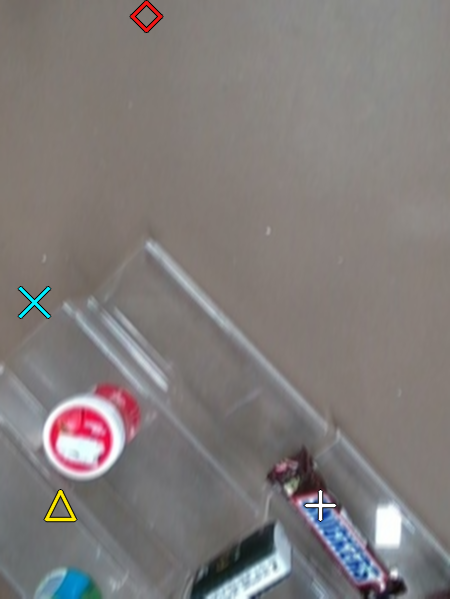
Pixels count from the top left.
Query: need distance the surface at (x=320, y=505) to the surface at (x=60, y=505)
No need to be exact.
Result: 0.20 metres
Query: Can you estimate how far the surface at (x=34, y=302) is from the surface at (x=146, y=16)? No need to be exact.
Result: 0.28 metres
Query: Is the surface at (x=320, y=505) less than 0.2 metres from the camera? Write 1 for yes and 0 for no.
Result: 0
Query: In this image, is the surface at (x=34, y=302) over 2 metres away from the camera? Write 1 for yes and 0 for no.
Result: 0
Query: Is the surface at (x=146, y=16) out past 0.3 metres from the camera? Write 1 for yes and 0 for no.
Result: 1
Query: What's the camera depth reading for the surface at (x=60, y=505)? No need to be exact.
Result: 0.52 metres
